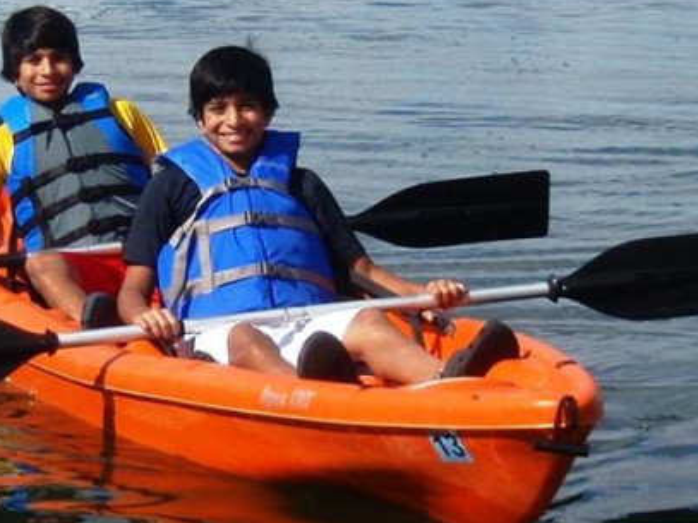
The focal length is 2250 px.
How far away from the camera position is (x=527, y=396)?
18.5ft

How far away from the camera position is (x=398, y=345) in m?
6.44

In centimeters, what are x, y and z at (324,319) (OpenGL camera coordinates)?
(-7, -17, -664)

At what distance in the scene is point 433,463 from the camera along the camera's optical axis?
5.91 meters

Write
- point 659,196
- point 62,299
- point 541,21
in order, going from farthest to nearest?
point 541,21
point 659,196
point 62,299

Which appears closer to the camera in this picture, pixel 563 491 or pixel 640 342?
pixel 563 491

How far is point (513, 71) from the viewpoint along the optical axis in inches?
543

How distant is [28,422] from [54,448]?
32cm

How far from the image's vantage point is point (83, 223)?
8110 millimetres

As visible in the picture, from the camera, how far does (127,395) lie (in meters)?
6.75

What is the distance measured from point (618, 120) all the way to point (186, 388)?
6.07m

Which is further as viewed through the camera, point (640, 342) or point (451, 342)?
point (640, 342)

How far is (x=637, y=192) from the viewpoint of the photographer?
1053 centimetres

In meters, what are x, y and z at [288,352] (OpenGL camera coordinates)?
(-0.18, -0.27, -6.59)

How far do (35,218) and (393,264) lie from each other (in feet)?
5.91

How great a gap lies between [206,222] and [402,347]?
841mm

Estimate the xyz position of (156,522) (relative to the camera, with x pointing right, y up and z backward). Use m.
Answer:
(-0.54, -0.73, -6.34)

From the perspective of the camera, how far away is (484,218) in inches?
319

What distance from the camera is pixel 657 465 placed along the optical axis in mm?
6834

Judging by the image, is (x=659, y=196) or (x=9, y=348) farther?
(x=659, y=196)

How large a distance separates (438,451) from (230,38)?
379 inches

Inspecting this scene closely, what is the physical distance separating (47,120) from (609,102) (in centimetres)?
520

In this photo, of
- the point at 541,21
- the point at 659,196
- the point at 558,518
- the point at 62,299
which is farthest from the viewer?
the point at 541,21
